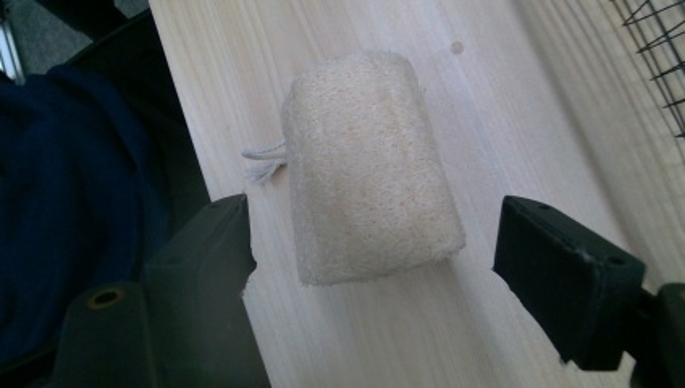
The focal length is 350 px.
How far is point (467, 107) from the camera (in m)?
0.170
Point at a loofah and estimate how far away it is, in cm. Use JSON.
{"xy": [377, 223], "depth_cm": 11.5}
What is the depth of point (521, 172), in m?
0.163
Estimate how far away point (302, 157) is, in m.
0.128
